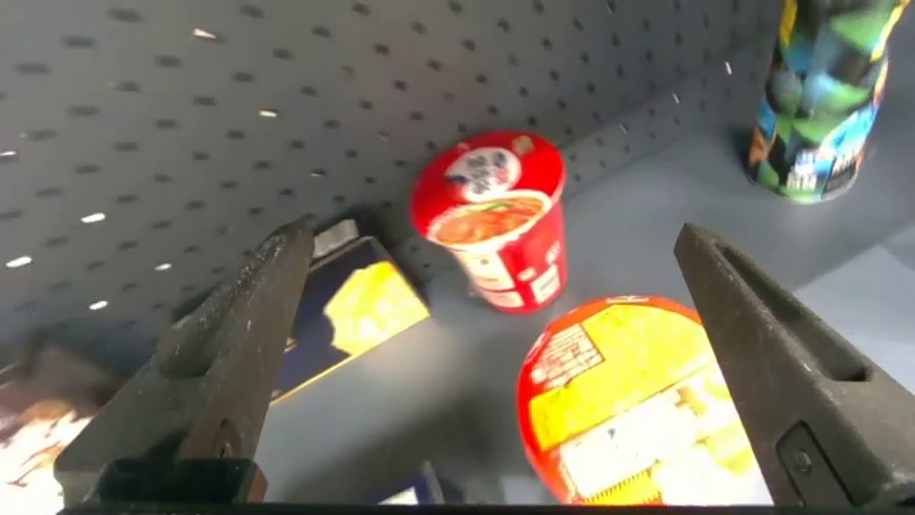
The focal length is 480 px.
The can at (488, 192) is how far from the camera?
301 millimetres

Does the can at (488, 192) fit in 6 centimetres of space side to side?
no

